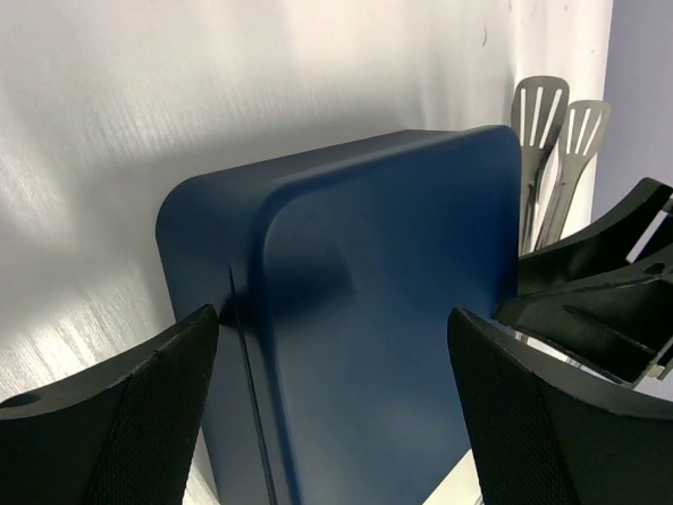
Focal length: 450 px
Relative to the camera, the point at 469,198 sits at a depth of 21 cm.
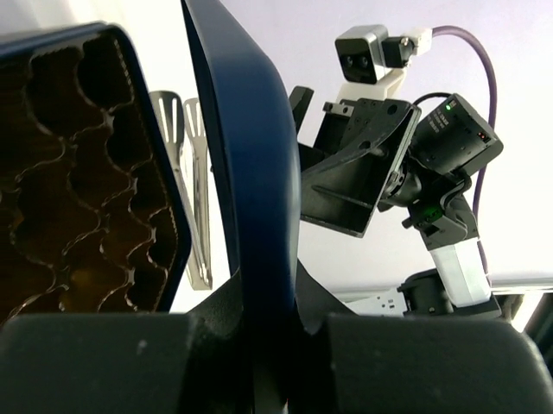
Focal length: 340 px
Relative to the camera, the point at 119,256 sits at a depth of 21 cm.
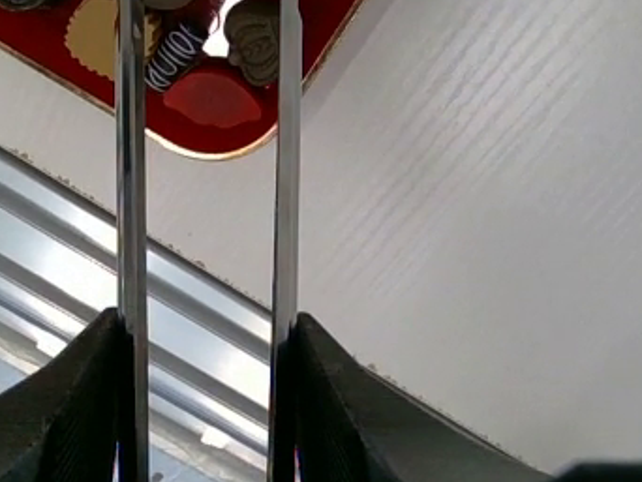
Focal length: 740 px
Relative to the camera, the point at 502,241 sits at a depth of 29 cm.
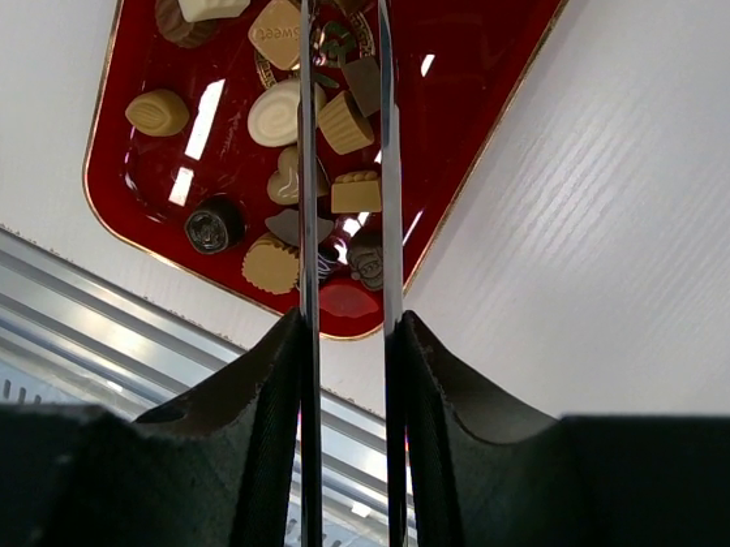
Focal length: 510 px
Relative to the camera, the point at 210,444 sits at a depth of 4 cm.
